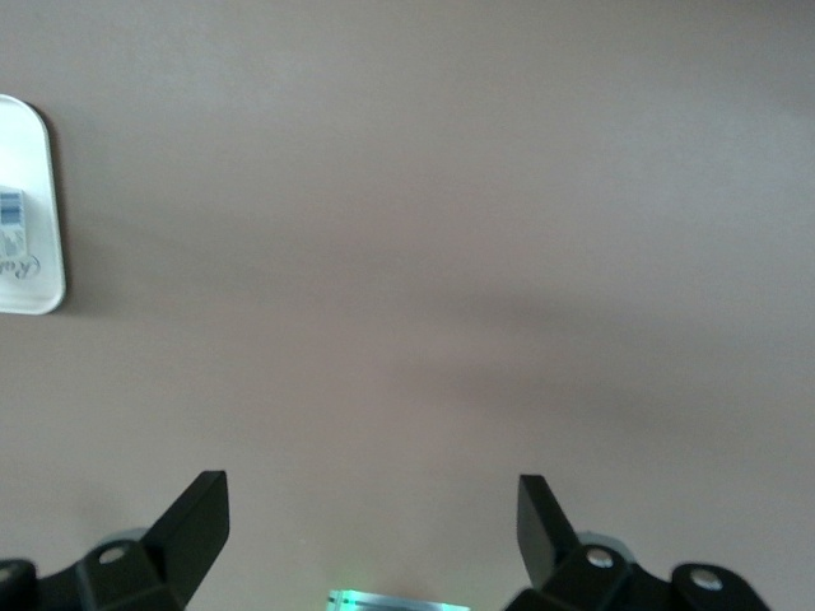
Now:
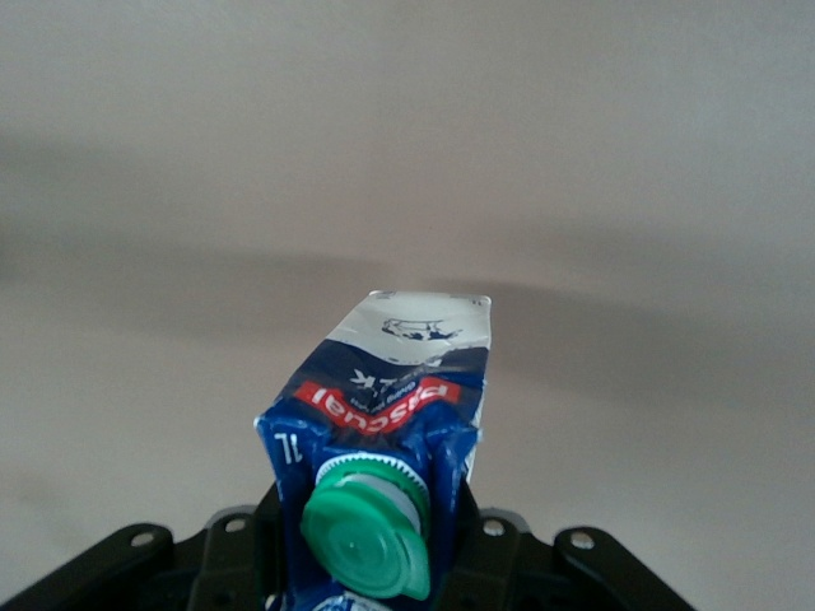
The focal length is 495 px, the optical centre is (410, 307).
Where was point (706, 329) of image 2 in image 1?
[672, 355]
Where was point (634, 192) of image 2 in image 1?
[619, 250]
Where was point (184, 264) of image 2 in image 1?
[263, 296]
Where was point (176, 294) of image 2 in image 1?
[252, 322]
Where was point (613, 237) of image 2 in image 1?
[603, 283]
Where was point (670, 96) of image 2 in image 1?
[643, 182]
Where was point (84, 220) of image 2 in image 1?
[183, 258]
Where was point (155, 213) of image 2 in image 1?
[245, 254]
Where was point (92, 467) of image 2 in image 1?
[149, 479]
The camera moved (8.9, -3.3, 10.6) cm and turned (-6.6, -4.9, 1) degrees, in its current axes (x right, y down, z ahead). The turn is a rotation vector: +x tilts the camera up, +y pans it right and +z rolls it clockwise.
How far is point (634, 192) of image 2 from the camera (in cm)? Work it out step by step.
In image 1: (619, 250)
Lens distortion: small
Corrected for the turn = (619, 250) rotated by (6.6, 4.9, -1) degrees = (674, 183)
Disparity in x = 674 − 634 = 40 px
Pixels from centre = 674 − 410 = 264 px
Depth = (focal length × move right − pixels from centre × move ahead) ÷ disparity = (495 × 8.9 − 264 × 10.6) ÷ 40 = (4405.5 − 2798.4) ÷ 40 = 1607.1 ÷ 40 = 40.2 cm
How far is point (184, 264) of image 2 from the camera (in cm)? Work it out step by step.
In image 1: (263, 296)
Lens distortion: small
Corrected for the turn = (263, 296) rotated by (6.6, 4.9, -1) degrees = (306, 242)
Disparity in x = 306 − 184 = 122 px
Pixels from centre = 306 − 410 = -104 px
Depth = (focal length × move right − pixels from centre × move ahead) ÷ disparity = (495 × 8.9 − (-104) × 10.6) ÷ 122 = (4405.5 − (-1102.4)) ÷ 122 = 5507.9 ÷ 122 = 45.1 cm
